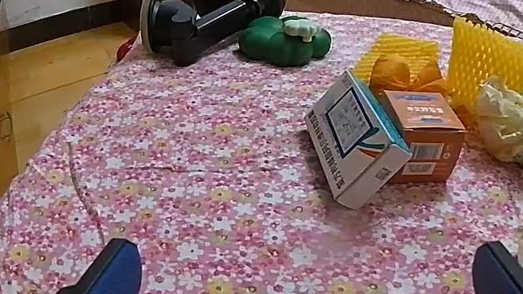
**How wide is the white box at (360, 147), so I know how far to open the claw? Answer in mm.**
approx. 51 mm

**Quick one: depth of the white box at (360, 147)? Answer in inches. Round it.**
approx. 9 in

